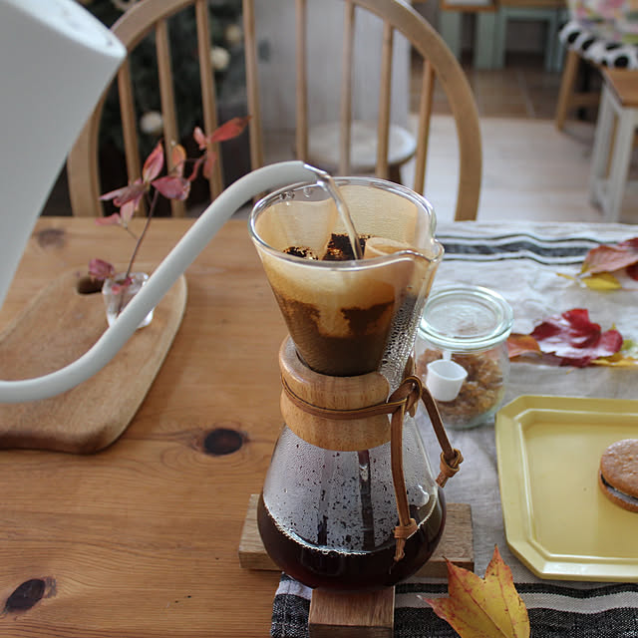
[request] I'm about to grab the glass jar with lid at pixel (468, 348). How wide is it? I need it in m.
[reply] 0.058 m
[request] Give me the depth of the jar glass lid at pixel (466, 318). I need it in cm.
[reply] 70.8 cm
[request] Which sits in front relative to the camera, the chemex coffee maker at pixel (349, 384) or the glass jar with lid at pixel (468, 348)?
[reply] the chemex coffee maker
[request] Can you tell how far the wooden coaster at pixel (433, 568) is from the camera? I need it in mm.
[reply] 606 mm
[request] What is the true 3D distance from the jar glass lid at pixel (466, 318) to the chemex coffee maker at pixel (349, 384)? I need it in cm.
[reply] 19.7 cm
